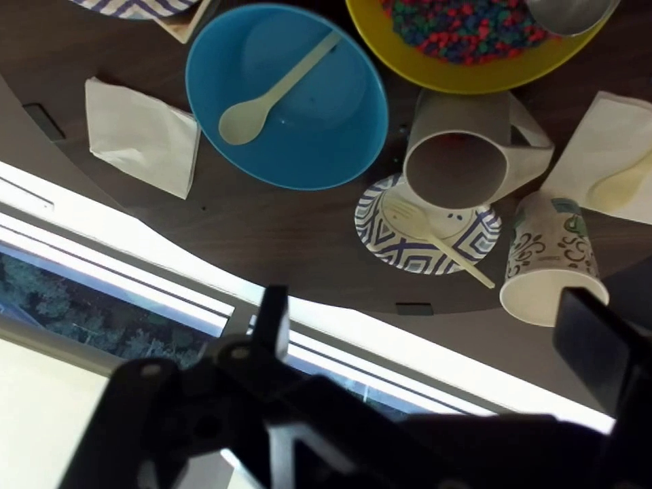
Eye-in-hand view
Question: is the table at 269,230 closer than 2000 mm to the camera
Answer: yes

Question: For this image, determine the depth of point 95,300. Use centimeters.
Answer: It's about 114.5 cm away.

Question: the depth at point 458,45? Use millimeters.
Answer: Looks like 363 mm.

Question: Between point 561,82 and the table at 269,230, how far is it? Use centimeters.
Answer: Estimated: 37.0 cm.

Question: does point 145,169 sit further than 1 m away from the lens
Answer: no

